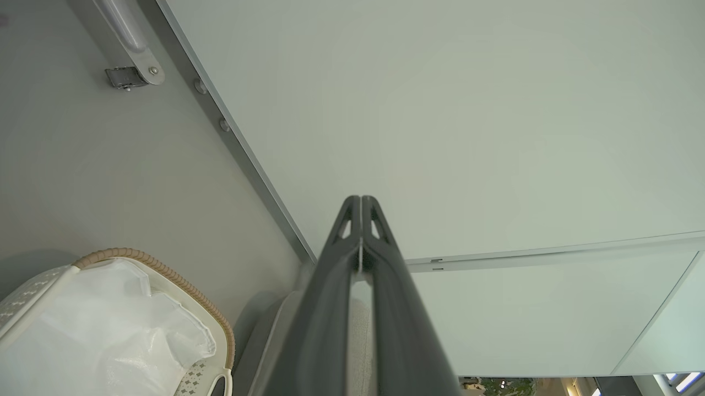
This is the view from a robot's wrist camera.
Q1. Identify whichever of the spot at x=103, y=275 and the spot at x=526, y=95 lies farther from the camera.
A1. The spot at x=526, y=95.

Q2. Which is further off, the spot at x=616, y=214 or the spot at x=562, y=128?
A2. The spot at x=616, y=214.

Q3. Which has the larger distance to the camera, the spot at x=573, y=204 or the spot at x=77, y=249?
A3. The spot at x=573, y=204.

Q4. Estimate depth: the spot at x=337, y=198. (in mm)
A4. Roughly 739mm.

